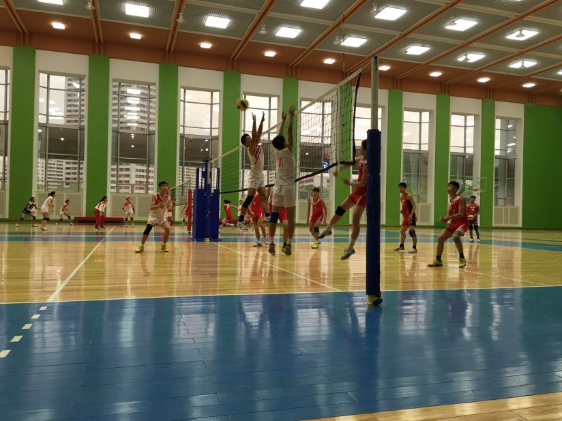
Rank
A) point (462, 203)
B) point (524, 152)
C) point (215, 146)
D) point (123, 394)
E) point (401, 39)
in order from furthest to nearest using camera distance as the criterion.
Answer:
point (524, 152)
point (215, 146)
point (401, 39)
point (462, 203)
point (123, 394)

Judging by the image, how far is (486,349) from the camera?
3.26 meters

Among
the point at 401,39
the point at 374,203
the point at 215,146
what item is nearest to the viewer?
the point at 374,203

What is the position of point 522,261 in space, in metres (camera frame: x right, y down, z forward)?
(5.06, 1.08, 9.38)

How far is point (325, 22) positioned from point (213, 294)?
16934 millimetres

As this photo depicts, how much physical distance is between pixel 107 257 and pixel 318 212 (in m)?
5.70

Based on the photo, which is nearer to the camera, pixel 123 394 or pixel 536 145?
pixel 123 394

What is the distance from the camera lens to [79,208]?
22.8 metres

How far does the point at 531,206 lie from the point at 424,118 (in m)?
9.49

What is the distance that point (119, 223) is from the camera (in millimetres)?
23156

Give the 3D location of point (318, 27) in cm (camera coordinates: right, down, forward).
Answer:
(169, -817, 1992)

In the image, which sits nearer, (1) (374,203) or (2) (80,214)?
(1) (374,203)

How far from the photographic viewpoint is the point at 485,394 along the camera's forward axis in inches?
95.7

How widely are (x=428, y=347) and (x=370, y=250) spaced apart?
5.81ft

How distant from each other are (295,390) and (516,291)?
4435mm

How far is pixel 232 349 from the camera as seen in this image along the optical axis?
3123mm

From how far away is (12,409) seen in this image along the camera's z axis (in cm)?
212

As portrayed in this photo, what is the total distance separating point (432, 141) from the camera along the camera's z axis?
28.0 m

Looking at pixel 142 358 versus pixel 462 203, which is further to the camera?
pixel 462 203

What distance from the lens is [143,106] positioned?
24.3 m

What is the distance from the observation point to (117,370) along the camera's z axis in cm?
267

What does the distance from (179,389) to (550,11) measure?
21.2 meters

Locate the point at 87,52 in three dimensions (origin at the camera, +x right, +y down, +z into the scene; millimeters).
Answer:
(-9582, -7858, 22141)
